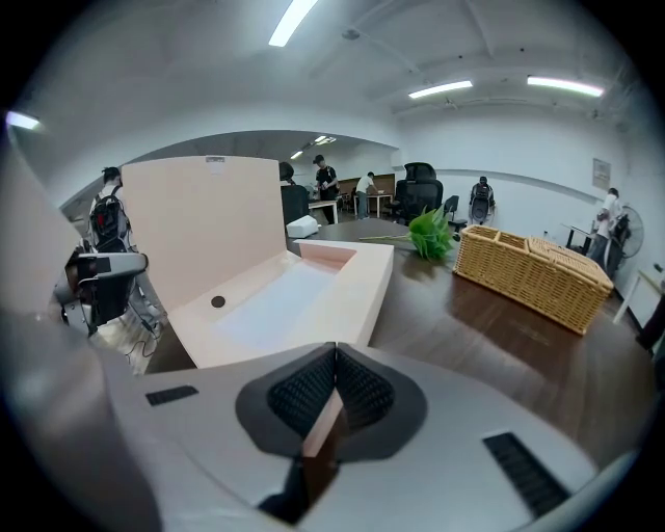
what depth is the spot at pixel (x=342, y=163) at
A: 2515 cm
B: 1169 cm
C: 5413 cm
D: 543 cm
D
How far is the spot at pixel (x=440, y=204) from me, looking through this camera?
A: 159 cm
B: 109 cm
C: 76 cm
B
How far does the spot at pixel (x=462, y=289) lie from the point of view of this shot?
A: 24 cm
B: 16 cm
A
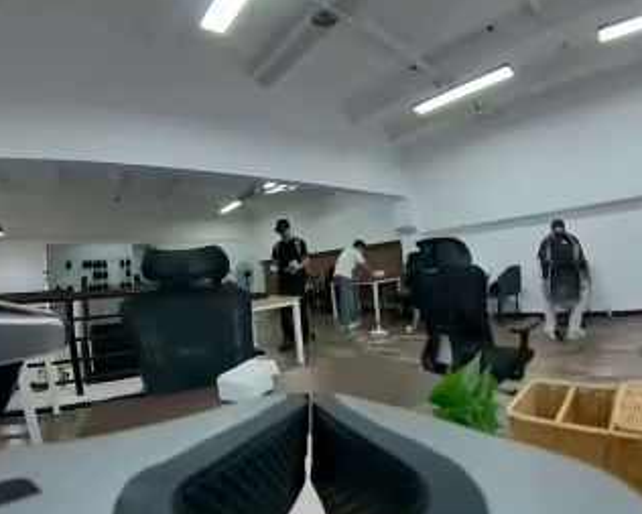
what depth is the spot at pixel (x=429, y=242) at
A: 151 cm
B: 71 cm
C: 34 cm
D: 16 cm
A
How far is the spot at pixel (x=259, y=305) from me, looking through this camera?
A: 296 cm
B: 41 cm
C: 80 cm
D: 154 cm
A
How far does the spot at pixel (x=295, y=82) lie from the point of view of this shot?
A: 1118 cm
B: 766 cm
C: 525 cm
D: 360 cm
D
